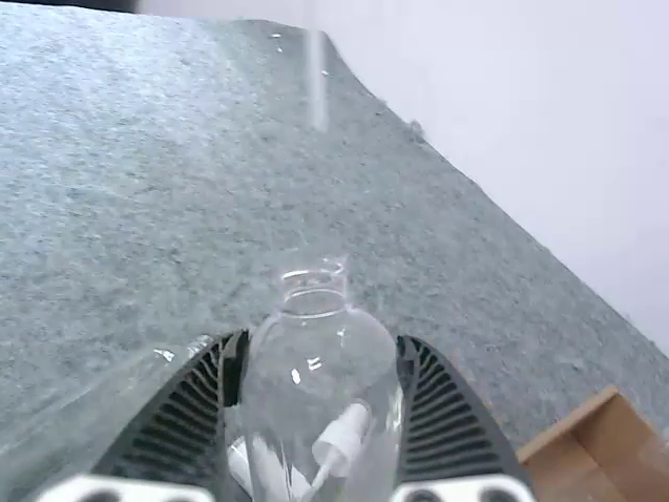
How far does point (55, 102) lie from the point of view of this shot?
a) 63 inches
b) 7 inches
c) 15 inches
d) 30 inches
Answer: c
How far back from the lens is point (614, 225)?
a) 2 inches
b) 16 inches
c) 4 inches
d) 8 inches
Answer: b
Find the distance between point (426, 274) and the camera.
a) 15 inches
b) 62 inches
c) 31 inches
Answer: a
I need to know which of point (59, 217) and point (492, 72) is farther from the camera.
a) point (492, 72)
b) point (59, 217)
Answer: a
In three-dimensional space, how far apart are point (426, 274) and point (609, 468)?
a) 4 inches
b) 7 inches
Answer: b
